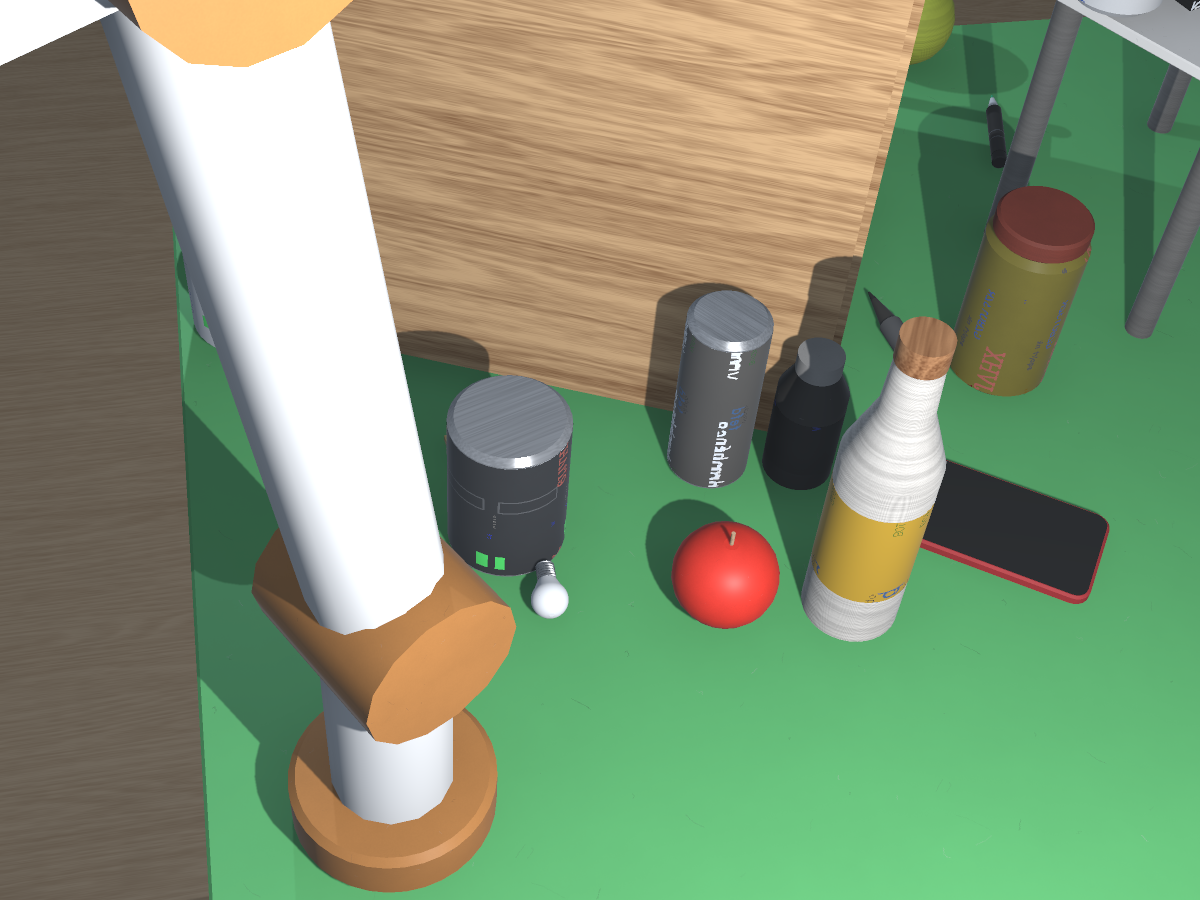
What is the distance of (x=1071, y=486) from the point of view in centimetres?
109.6

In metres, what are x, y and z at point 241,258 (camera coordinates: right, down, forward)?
(-0.117, -0.062, 0.533)

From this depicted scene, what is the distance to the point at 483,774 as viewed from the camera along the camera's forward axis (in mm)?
883

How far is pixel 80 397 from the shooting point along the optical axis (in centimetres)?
231.4

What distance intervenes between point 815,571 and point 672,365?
18.4 cm

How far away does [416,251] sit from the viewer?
1.06 metres

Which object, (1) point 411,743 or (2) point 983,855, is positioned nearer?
(1) point 411,743

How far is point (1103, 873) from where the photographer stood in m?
0.91

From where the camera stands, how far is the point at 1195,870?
0.91 meters

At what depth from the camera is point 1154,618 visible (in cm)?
102.7

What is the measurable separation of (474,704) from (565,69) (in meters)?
0.37

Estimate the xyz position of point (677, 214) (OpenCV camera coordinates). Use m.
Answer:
(0.047, -0.142, 0.992)

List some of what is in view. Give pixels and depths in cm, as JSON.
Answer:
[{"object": "can", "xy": [718, 387], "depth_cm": 99.8}]

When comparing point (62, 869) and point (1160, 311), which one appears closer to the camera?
point (1160, 311)

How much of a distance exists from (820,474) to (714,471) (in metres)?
0.07

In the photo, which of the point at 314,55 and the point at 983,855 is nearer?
the point at 314,55

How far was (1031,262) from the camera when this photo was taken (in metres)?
1.05

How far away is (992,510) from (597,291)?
11.55 inches
